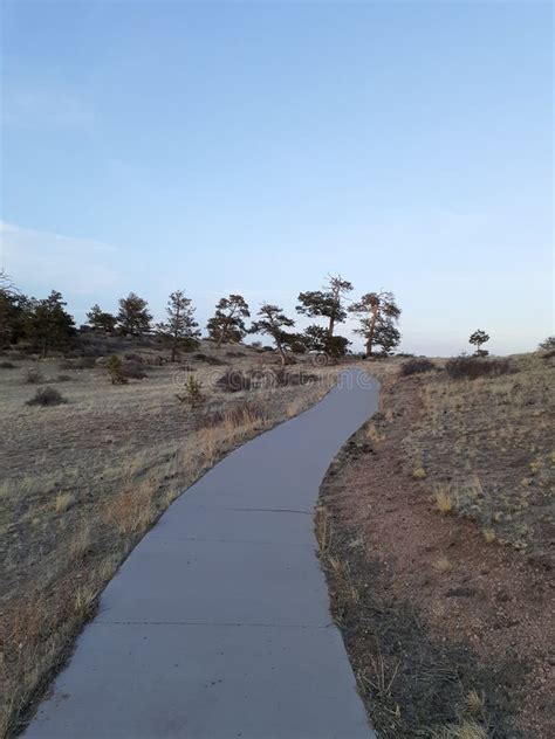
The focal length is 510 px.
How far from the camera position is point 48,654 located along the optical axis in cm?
366

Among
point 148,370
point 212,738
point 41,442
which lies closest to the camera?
point 212,738

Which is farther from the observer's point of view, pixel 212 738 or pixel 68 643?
pixel 68 643

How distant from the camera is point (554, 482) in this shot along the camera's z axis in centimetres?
669

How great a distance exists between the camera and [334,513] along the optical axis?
7.00m

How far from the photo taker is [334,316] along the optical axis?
44.1 meters

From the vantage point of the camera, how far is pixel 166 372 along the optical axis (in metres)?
35.5

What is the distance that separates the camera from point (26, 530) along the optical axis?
23.4ft

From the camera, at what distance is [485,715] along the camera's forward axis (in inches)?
127

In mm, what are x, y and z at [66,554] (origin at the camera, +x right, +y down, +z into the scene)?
(-2439, 2142, 5906)

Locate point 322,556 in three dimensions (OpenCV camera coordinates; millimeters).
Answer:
(485, 2009, 5504)

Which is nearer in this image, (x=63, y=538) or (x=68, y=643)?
(x=68, y=643)

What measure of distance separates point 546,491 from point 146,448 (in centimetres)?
859

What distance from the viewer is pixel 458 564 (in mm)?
5129

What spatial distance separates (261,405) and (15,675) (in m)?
13.7

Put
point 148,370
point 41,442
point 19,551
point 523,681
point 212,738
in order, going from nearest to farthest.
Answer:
point 212,738, point 523,681, point 19,551, point 41,442, point 148,370

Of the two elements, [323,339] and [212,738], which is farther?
[323,339]

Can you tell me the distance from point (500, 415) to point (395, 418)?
308cm

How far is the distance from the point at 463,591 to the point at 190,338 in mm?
41551

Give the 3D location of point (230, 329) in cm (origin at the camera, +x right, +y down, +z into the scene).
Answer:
(-487, -415, 5256)

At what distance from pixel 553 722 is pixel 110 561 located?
3.99m

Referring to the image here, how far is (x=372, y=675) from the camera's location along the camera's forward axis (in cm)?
366

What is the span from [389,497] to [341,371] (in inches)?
915
